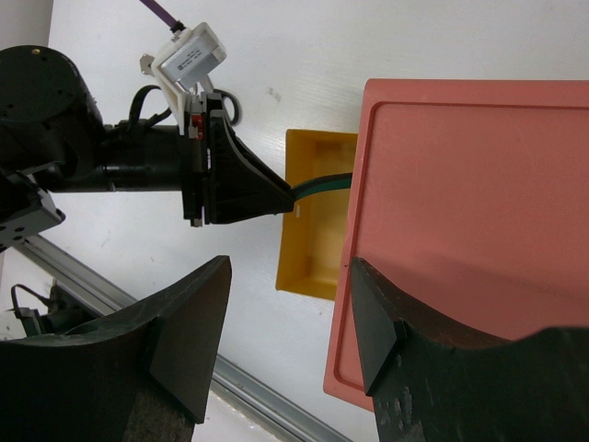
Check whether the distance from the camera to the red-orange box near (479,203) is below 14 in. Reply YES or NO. YES
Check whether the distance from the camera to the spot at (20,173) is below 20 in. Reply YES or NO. YES
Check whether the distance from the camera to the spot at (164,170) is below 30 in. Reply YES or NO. YES
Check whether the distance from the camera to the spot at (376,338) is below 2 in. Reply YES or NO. NO
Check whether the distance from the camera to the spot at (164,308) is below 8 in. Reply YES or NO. YES
